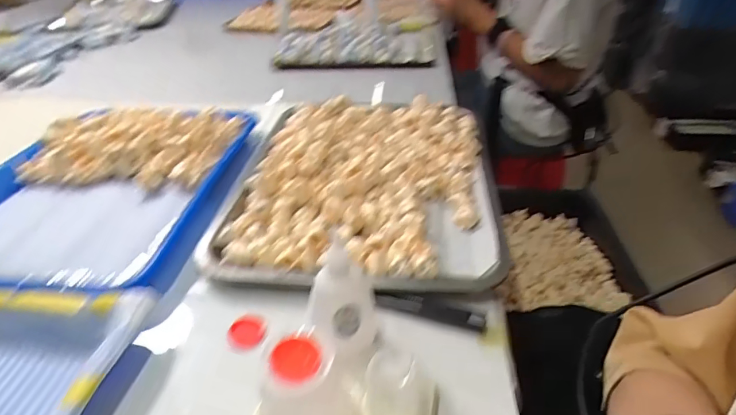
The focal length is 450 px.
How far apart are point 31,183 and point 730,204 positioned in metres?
1.954

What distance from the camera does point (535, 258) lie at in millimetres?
664

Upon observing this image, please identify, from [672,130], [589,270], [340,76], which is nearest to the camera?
[589,270]

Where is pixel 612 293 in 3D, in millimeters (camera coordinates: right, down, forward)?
(335, 118, 611)

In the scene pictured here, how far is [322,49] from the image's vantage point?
2.697 feet

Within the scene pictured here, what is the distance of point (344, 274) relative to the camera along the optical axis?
28.0 centimetres

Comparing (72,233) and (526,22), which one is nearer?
(72,233)

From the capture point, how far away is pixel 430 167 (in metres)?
0.478

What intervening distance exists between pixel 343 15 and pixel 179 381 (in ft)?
3.015

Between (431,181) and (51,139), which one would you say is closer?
(431,181)

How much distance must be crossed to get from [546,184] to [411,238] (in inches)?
33.91

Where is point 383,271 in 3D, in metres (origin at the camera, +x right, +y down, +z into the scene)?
(0.013, 0.051, 0.356)

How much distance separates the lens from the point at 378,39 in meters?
0.889

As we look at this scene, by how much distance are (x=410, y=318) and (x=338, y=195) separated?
5.55 inches

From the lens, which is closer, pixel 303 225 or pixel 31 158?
pixel 303 225

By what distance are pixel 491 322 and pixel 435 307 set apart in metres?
0.041

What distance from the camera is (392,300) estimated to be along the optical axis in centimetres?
33.9

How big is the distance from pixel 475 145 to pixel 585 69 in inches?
21.65

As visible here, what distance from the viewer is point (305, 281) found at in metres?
0.349

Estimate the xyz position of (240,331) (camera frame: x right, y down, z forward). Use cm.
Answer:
(-9.3, 9.1, 32.6)

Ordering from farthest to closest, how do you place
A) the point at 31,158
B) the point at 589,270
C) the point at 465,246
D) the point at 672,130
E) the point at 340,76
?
the point at 672,130
the point at 340,76
the point at 589,270
the point at 31,158
the point at 465,246

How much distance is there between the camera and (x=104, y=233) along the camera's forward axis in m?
0.447

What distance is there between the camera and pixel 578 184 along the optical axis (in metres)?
1.139
